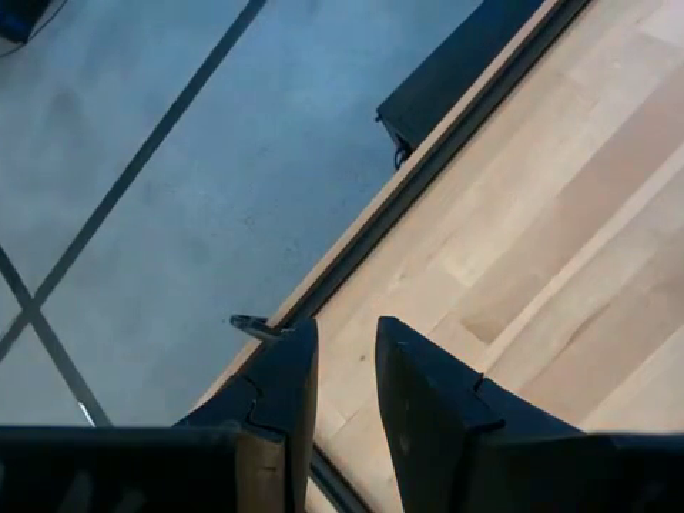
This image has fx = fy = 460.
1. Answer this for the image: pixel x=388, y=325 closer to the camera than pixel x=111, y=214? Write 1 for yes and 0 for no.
1
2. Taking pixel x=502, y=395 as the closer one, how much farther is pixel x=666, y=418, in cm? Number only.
32.2
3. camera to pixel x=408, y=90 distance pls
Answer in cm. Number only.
91.0
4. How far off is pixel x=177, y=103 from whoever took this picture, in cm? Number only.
179.3
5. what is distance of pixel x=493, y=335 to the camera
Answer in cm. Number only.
44.7
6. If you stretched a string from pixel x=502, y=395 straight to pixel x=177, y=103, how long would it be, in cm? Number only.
195.8
